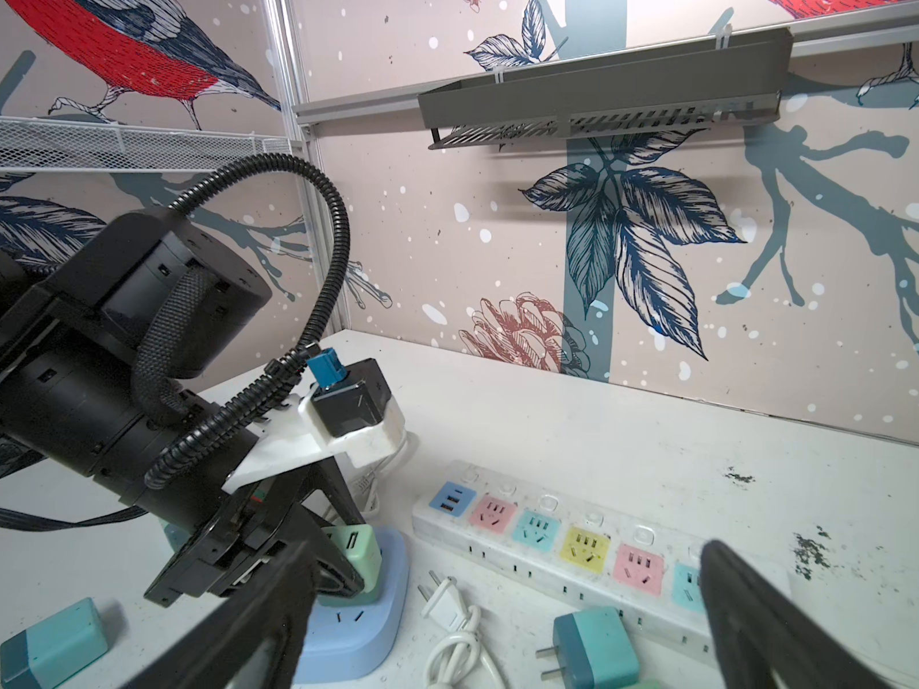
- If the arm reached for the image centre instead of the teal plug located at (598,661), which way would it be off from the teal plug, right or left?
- Left
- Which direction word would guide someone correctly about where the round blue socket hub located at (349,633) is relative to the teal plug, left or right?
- Left
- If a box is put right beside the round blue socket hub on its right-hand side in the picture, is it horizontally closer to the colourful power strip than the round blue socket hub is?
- Yes
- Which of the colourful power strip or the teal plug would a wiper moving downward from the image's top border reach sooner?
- The colourful power strip
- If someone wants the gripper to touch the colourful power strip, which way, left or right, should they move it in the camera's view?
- Right
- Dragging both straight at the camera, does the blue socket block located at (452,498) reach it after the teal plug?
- Yes
